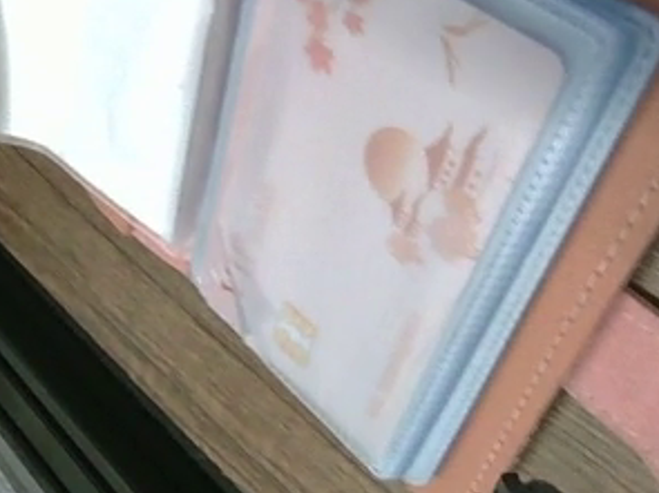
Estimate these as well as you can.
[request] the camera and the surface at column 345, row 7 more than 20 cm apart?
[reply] No.
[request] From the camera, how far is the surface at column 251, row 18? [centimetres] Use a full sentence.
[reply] From where the picture was taken, the surface at column 251, row 18 is about 14.9 cm away.
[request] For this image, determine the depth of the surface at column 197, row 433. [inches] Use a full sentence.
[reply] From the lens, the surface at column 197, row 433 is about 9.2 in away.
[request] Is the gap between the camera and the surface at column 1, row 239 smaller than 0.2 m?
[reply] No.
